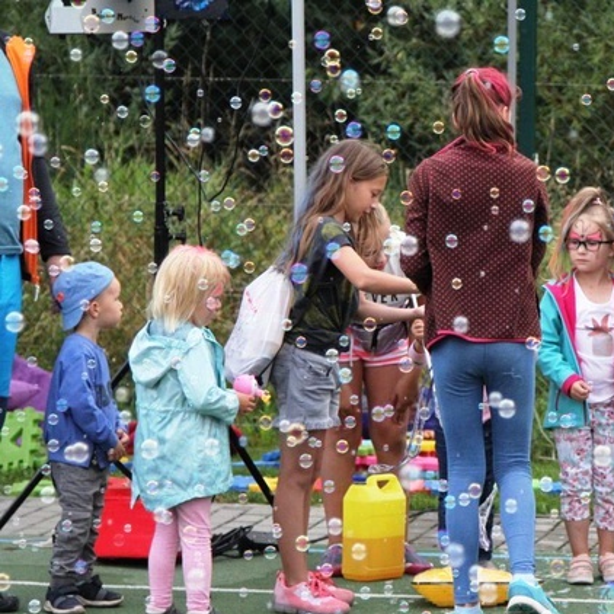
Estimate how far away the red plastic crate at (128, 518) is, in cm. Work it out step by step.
Endpoints: (126, 478), (111, 561)
True span ≈ 33.1 cm
Span in the image = √((126 - 111)² + (561 - 478)²) = 84 px
Focal length ≈ 2940 px
Distance from the camera = focal length · true span / span in the image = 2940 · 33.1 / 84 = 1158.5 cm
